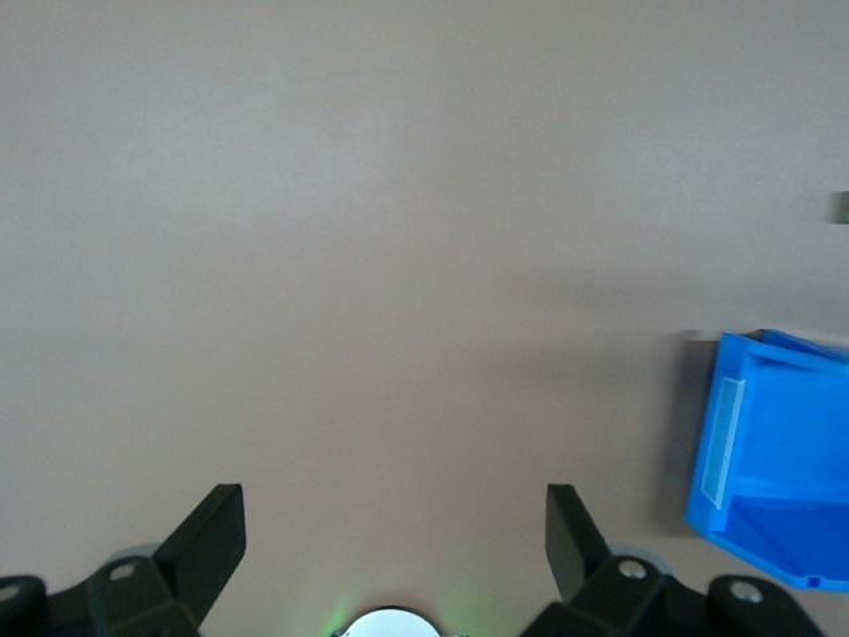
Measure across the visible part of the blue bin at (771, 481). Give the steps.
Real span ≈ 26.8 cm
Opposite edges: (768, 331), (768, 571)
Span in pixels = 571 - 331 = 240 px
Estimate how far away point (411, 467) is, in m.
0.67
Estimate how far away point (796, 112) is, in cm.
56.5
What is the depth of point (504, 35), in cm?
56.0
